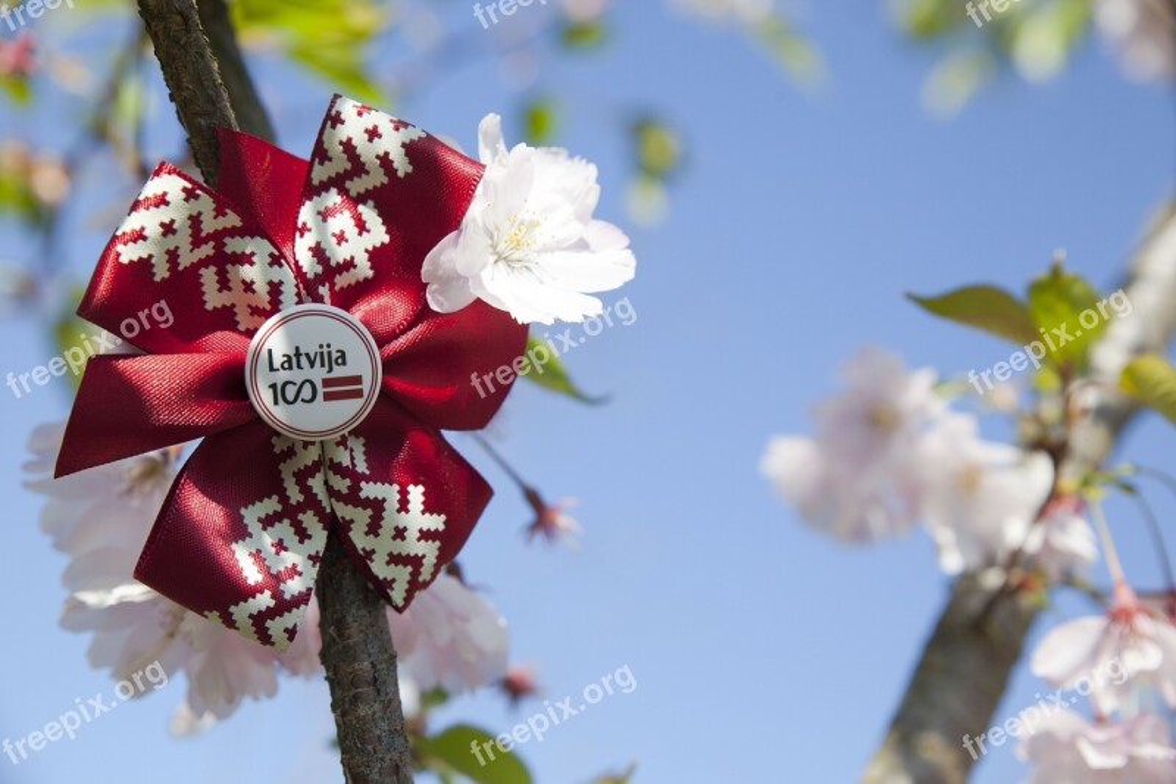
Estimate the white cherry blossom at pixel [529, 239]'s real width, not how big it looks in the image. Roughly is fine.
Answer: 4 cm.
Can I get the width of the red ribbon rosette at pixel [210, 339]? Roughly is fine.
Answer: 8 cm.
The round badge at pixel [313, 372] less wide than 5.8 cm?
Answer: Yes.
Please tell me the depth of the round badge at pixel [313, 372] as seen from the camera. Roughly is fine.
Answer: 30 cm.
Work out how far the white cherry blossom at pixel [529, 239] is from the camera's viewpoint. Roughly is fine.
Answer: 31 cm.
